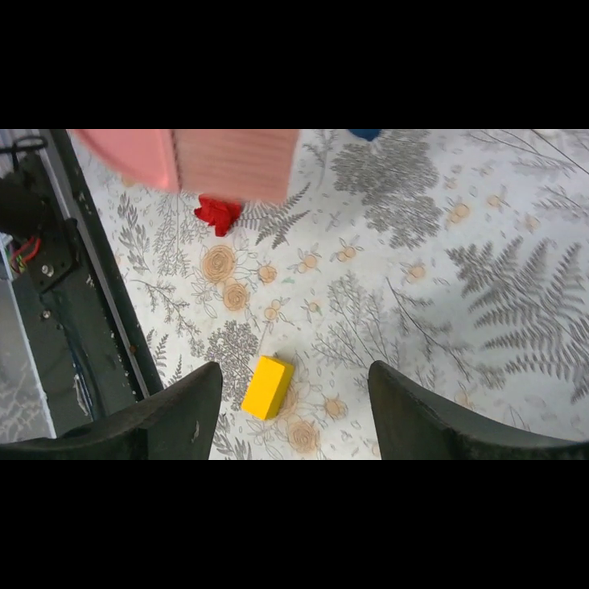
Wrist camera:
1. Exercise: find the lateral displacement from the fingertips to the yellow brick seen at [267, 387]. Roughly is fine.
Left 2 cm
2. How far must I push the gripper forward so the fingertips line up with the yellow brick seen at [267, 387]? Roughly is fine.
7 cm
